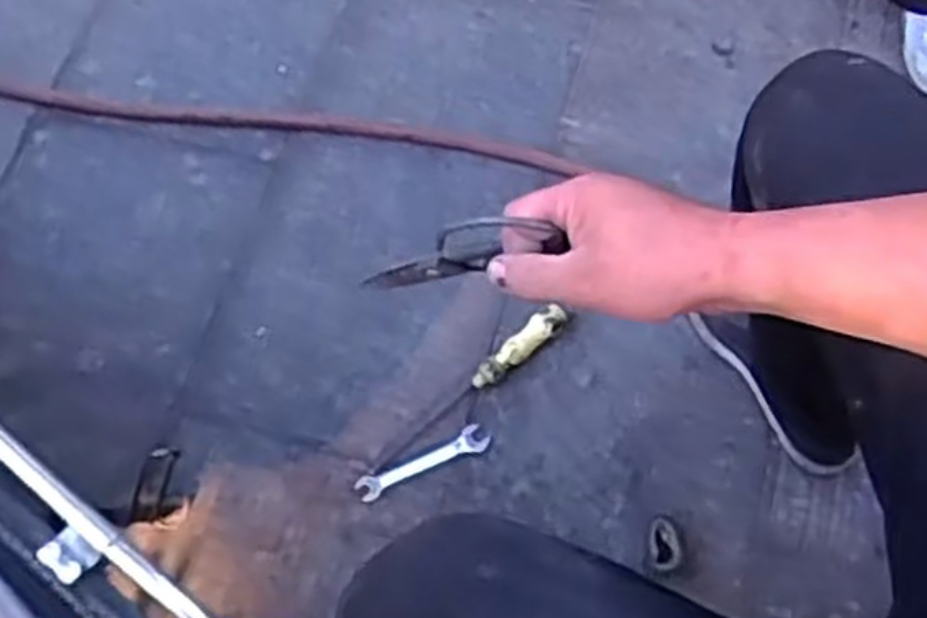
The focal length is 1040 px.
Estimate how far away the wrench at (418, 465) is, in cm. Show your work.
Edge pixels: (359, 497), (489, 433)
Physical size across the line of sight ≈ 14.6 cm
Apparent size = sqrt((489 - 359)^2 + (497 - 433)^2) = 145 px
Distance from the camera = focal length * physical size / apparent size = 1040 * 14.6 / 145 = 104.7 cm
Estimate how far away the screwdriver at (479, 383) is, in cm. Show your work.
Edge pixels: (382, 471), (560, 308)
Physical size across the line of sight ≈ 24.9 cm
Apparent size = sqrt((560 - 382)^2 + (471 - 308)^2) = 241 px
Distance from the camera = focal length * physical size / apparent size = 1040 * 24.9 / 241 = 107.5 cm
